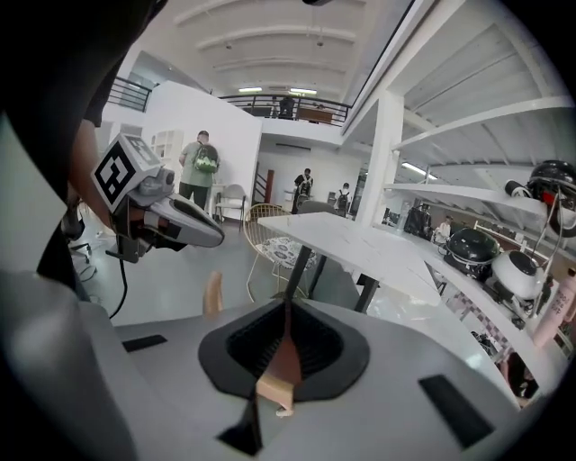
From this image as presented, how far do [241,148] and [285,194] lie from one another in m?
2.460

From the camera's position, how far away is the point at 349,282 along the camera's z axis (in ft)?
4.859

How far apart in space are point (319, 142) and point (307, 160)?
78.8cm

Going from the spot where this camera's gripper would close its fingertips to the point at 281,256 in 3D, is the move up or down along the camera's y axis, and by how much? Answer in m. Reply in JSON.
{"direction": "down", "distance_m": 0.117}

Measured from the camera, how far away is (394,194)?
1151 millimetres

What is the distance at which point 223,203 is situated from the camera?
7.845 feet

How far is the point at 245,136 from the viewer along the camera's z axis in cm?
212.8

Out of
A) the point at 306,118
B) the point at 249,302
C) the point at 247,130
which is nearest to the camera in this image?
the point at 249,302

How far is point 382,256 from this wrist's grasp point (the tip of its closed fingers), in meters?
0.472

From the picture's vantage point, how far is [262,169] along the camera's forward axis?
171.04 inches

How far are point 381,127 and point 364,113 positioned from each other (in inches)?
36.18

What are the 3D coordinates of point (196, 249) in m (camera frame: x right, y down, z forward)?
(-1.168, 0.237, 1.511)

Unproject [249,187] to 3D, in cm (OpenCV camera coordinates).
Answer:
(-75.2, -82.7, 246.0)

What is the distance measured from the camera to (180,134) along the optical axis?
80.07 inches

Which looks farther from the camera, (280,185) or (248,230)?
(280,185)

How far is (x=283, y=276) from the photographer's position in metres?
1.401

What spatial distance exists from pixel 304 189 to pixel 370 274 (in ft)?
13.478

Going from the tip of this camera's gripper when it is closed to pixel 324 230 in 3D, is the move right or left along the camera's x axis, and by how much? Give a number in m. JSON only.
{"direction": "right", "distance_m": 0.165}

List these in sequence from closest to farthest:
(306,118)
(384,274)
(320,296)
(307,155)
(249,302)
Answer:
1. (384,274)
2. (249,302)
3. (320,296)
4. (306,118)
5. (307,155)

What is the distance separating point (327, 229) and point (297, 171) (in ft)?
13.638

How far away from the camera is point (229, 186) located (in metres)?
2.385

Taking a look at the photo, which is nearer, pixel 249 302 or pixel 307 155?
pixel 249 302

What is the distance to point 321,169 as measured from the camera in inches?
166.45

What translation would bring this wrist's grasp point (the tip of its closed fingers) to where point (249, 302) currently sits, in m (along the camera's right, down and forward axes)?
(-0.314, 0.525, 0.900)

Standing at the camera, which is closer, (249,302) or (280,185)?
(249,302)

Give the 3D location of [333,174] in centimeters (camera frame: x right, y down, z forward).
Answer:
(149.6, -192.7, 427.1)

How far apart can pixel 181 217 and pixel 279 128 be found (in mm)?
4109
